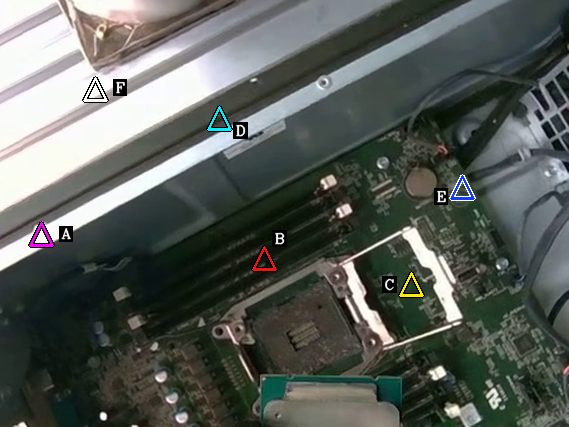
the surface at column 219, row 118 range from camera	18.3 centimetres
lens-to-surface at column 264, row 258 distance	32.3 centimetres
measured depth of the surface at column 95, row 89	37.4 centimetres
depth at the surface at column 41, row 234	18.1 centimetres
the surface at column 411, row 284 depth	31.7 centimetres
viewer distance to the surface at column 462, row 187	32.5 centimetres
